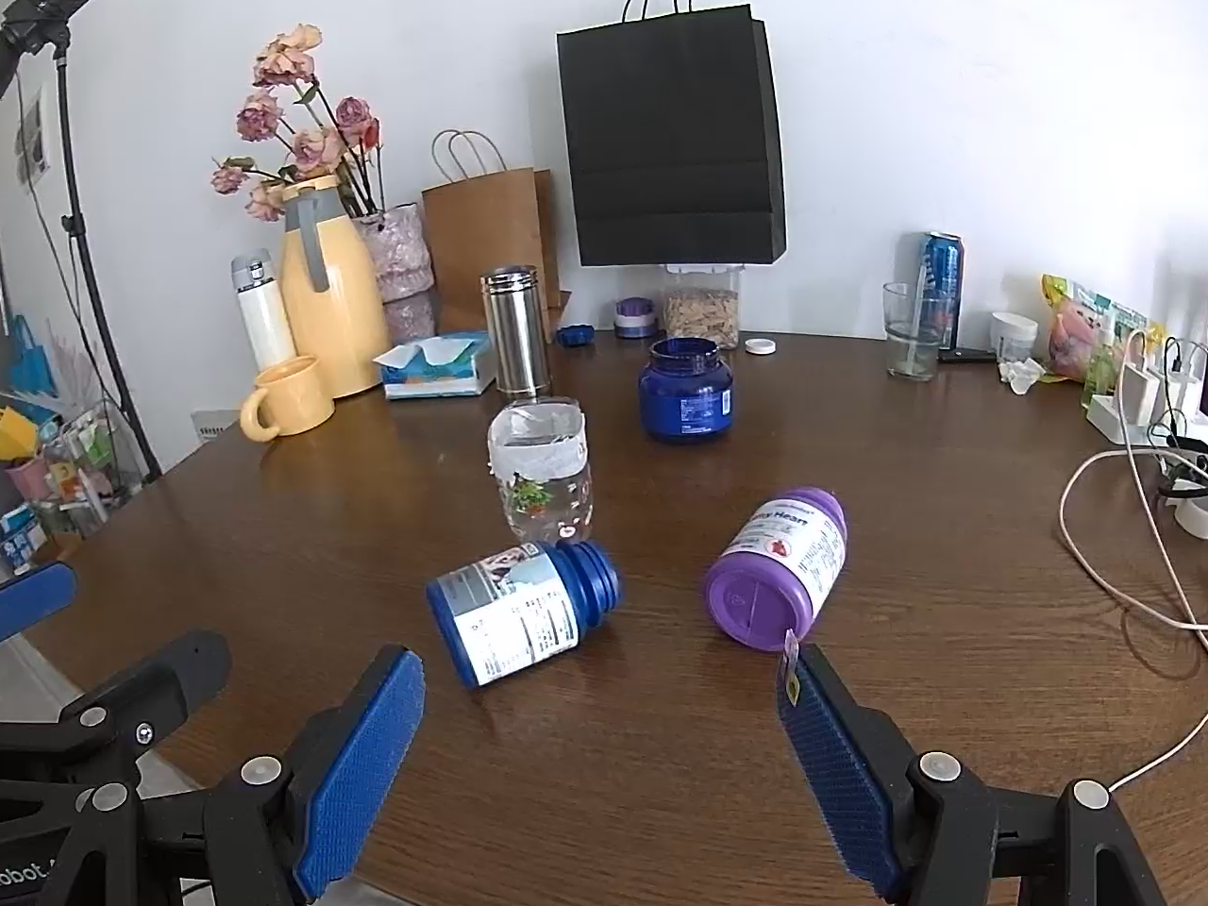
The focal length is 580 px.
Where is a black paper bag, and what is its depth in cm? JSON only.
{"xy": [669, 104], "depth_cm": 55.7}
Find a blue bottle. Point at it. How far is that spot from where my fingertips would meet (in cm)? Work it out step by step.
Where the fingertips would meet: at (606, 654), depth ≈ 12.9 cm
Blue bottle: at (685, 380), depth ≈ 48.8 cm
Forward = object depth - fingertip depth = 48.8 - 12.9 = 35.9 cm
Right of the fingertips ≈ 7.1 cm
Down from the fingertips ≈ -13.4 cm
Distance = sqrt(forward^2 + right^2 + down^2) = sqrt(35.9^2 + 7.1^2 + (-13.4)^2) = 39.0 cm
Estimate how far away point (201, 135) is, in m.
0.85
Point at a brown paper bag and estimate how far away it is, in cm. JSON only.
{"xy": [492, 218], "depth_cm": 75.8}
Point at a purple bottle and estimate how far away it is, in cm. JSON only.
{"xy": [769, 585], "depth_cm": 28.0}
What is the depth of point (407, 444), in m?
0.58
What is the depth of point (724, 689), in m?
0.29
